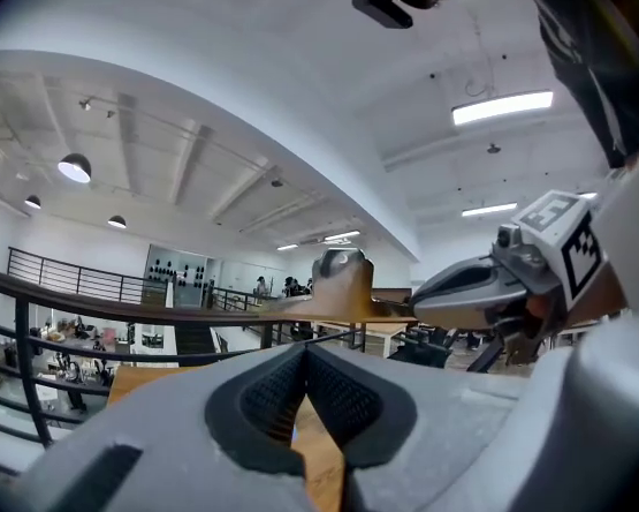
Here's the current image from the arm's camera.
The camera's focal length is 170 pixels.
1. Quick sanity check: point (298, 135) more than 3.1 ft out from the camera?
yes
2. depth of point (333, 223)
~18.6 ft
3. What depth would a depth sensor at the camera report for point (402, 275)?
~17.2 ft
